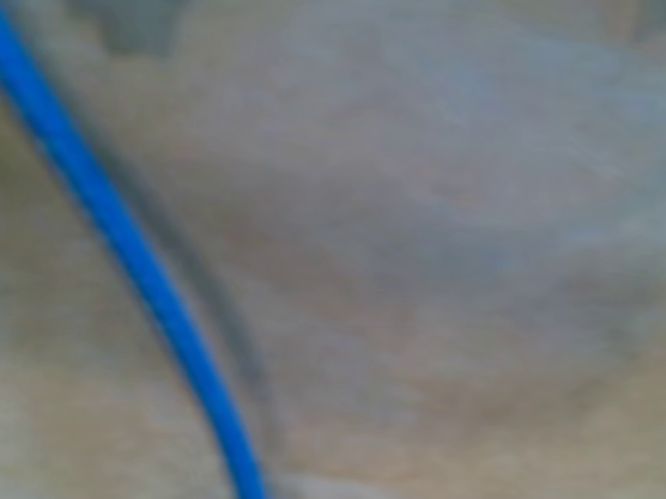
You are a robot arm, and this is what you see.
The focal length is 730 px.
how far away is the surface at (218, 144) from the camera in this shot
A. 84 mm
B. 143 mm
B. 143 mm
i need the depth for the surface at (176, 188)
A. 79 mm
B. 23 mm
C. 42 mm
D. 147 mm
D. 147 mm
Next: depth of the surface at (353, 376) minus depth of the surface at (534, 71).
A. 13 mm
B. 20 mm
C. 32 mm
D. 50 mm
C. 32 mm
